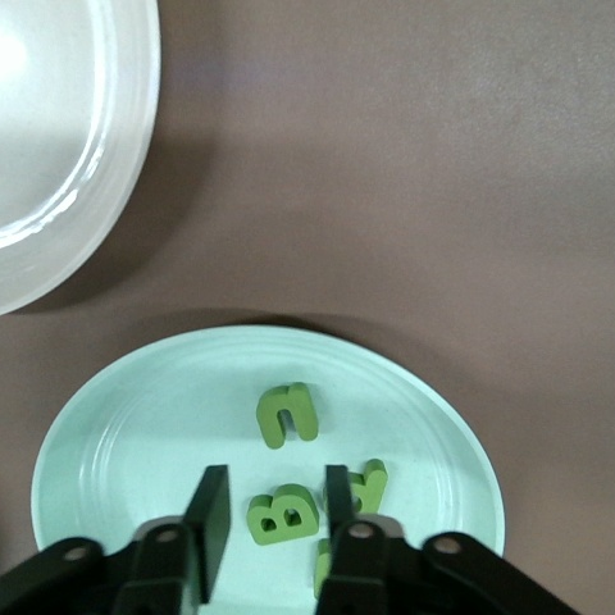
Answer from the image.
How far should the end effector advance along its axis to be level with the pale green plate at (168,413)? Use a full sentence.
Only counting the approach direction, the pale green plate is forward of the fingertip plane by 5.3 cm.
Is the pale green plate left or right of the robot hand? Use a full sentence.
For alignment with the pale green plate, the direction of travel is left.
